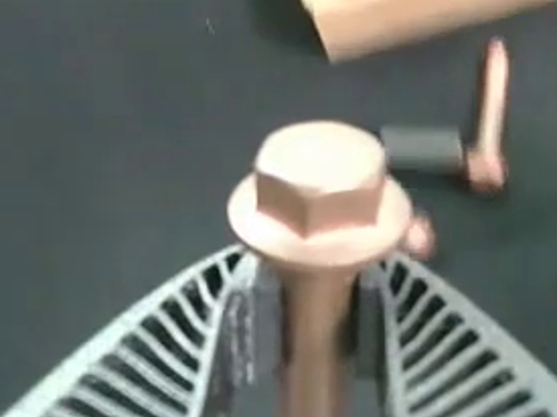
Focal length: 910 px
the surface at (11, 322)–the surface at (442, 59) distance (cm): 24.4
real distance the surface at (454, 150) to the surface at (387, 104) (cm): 5.0
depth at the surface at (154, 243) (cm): 45.1
